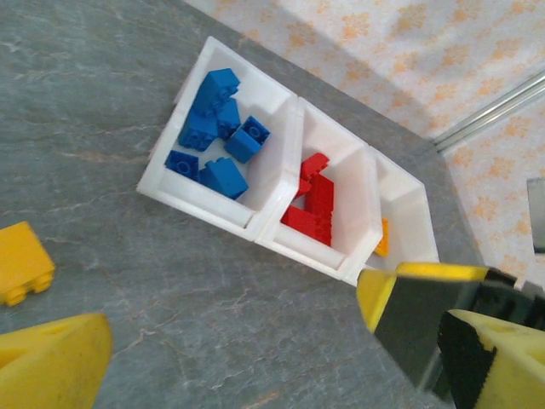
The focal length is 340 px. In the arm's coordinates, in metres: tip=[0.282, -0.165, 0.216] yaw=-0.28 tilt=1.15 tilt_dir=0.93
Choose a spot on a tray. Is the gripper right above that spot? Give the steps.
Tray: pixel (256, 223)
Going straight down, the gripper lands at: (99, 383)
Gap right in the picture ≈ 0.099 m
Gap up in the picture ≈ 0.140 m
Picture right, in the arm's axes = (cos(yaw), sin(yaw)) = (cos(-0.28), sin(-0.28)) = (0.961, -0.276)
Picture up, in the arm's axes = (-sin(yaw), cos(yaw)) = (0.276, 0.961)
Move = gap right · picture right + gap up · picture up = 0.099 · (0.961, -0.276) + 0.140 · (0.276, 0.961) = (0.134, 0.107) m
New position = tip + move = (0.282, -0.165) + (0.134, 0.107) = (0.416, -0.058) m
Length of the move = √(0.134² + 0.107²) = 0.171 m
Lined up (within 0.02 m)? 0.171 ≥ 0.02, so no
